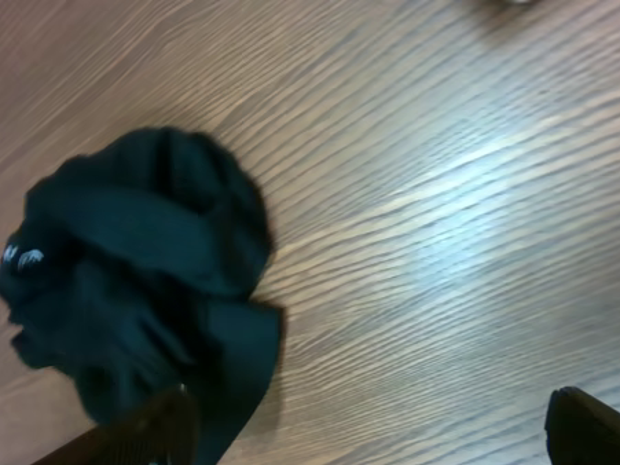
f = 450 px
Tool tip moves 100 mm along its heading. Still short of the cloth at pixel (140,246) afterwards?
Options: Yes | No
Yes
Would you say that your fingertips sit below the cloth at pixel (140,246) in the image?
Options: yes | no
yes
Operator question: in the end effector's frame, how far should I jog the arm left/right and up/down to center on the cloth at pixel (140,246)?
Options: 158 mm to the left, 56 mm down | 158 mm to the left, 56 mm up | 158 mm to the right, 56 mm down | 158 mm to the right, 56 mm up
158 mm to the left, 56 mm down
